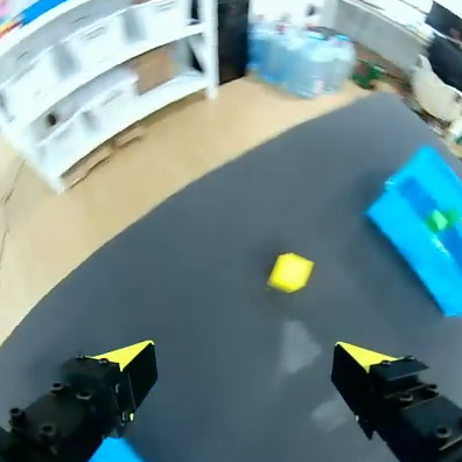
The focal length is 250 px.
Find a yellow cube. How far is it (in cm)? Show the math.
Pixel: (291, 274)
Endpoints: (275, 266), (307, 280)
Apparent size = √((307 − 275)² + (280 − 266)²) = 35 px
Real size ≈ 4.0 cm
Depth = focal length × real size / apparent size = 250 × 4.0 / 35 = 28.6 cm
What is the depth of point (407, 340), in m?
0.274
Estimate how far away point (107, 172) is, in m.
1.185
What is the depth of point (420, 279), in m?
0.302
